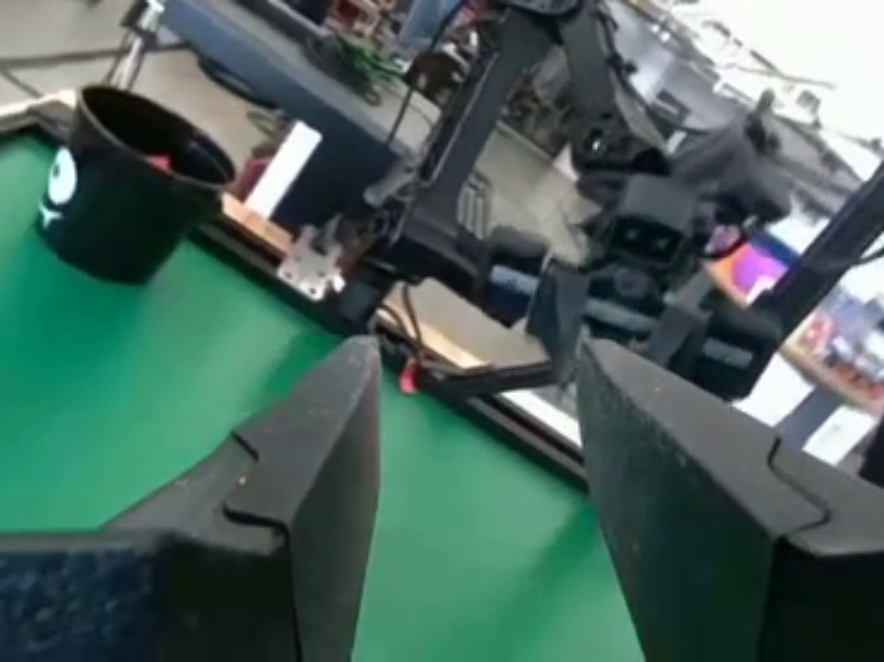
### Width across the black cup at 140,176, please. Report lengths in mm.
121 mm.

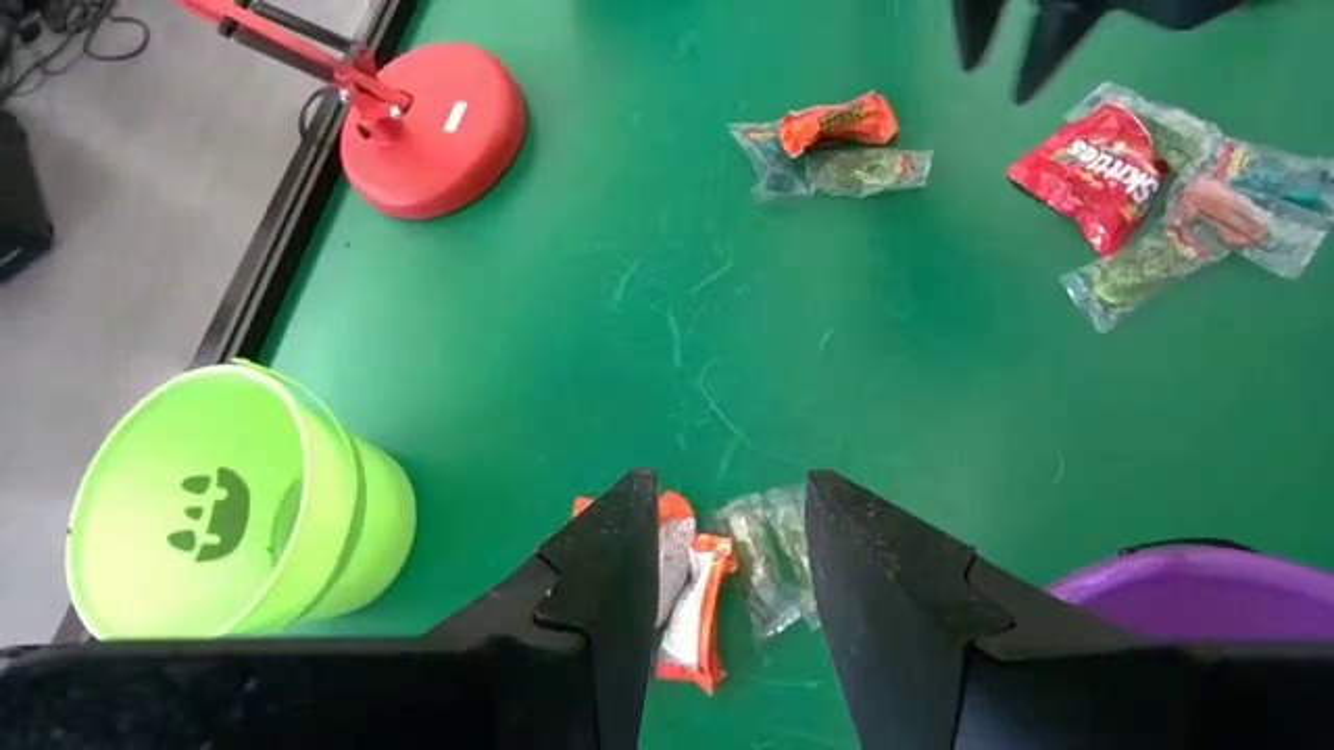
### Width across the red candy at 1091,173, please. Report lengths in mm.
71 mm.

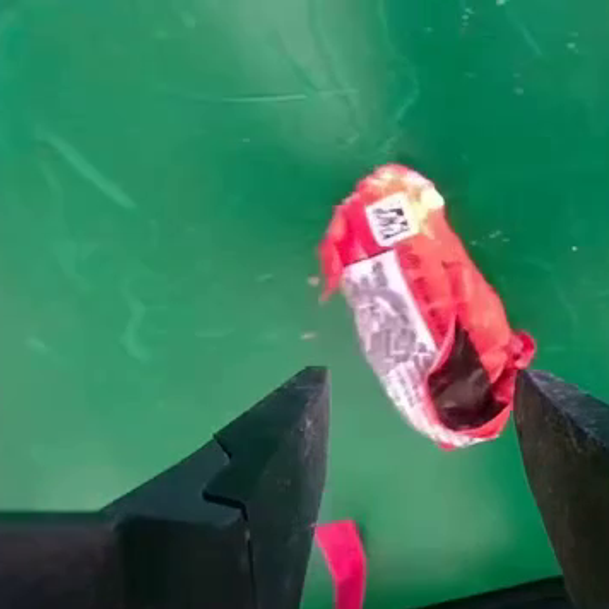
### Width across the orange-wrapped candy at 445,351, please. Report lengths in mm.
30 mm.

